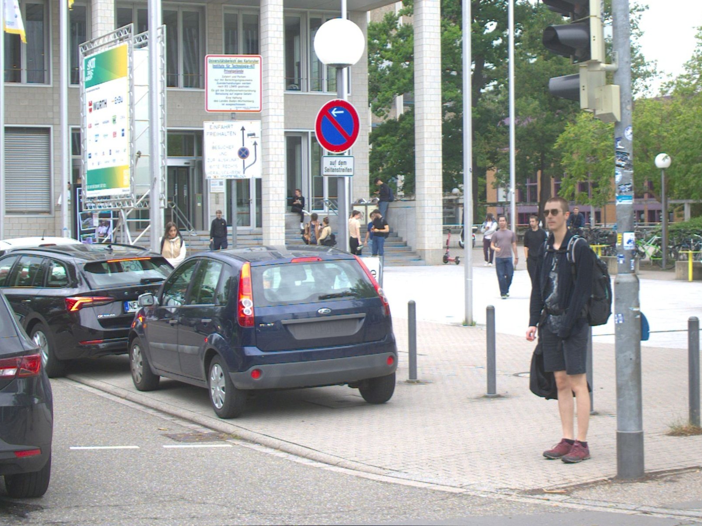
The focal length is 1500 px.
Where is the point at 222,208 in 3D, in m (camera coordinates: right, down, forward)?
(-4.41, -1.85, 51.37)

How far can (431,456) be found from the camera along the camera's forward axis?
10927 mm

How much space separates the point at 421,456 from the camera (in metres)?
10.9

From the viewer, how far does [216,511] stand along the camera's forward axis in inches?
340

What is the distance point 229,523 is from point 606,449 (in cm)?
351

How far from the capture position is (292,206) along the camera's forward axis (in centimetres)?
4658

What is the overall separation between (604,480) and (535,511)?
1.04 meters

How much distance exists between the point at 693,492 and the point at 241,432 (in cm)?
452

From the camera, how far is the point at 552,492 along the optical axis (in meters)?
9.37

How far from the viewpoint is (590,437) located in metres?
10.1

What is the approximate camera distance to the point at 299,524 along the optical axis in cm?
847

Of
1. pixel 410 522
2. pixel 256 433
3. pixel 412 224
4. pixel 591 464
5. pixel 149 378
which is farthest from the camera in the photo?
pixel 412 224

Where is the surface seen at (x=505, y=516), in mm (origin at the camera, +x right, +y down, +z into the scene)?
(877, 1434, 8578)

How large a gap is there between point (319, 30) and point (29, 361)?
45920 mm

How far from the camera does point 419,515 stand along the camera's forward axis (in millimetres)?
8618

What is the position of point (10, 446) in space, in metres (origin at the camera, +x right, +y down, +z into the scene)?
(-1.80, 0.97, 7.91)

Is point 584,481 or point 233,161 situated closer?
point 584,481

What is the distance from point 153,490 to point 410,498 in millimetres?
1669

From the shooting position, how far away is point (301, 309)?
506 inches

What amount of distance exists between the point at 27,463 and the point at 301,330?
16.2ft

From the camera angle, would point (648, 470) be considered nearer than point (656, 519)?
No

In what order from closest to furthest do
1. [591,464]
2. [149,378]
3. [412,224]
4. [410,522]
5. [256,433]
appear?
[410,522], [591,464], [256,433], [149,378], [412,224]

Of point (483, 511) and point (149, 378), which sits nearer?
point (483, 511)
